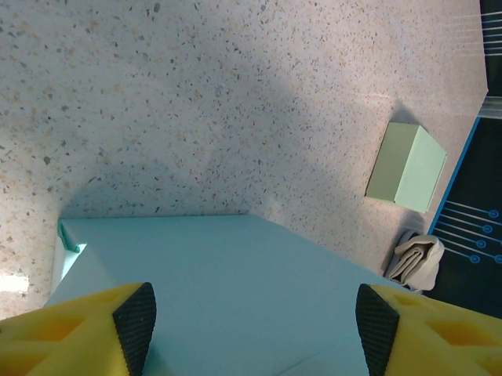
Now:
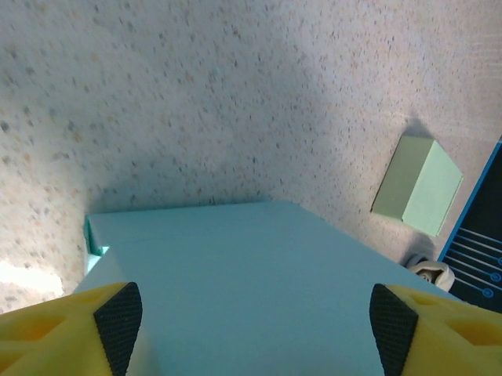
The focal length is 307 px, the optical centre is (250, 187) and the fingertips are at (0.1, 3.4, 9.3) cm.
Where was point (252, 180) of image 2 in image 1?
[259, 180]
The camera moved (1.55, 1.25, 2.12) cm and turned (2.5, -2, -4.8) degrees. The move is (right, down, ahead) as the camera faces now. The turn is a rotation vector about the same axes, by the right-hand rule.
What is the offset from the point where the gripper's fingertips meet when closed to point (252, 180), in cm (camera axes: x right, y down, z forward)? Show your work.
In image 1: (259, 180)
Lens distortion: small
Corrected for the turn = (259, 180) rotated by (-2.5, 2, 4.8) degrees = (270, 195)
Disparity in x = 270 - 252 = 18 px
Pixels from centre = 270 - 250 = 20 px
Depth = (focal length * move right - pixels from centre * move ahead) / disparity = (307 * 1.55 - 20 * 2.12) / 18 = (475.85 - 42.4) / 18 = 433.45 / 18 = 24.1 cm
Right of the camera = (x - centre x) * depth / focal length = (252 - 250) * 24.1 / 307 = 0.2 cm
Down from the camera = (y - centre y) * depth / focal length = (180 - 187) * 24.1 / 307 = -0.5 cm
From the fingertips = (right, down, depth) - fingertips = (0.2, -0.5, 24.1) - (0.1, 3.4, 9.3) = (0.1, -3.9, 14.8) cm
Would the fingertips close on that exact spot? no
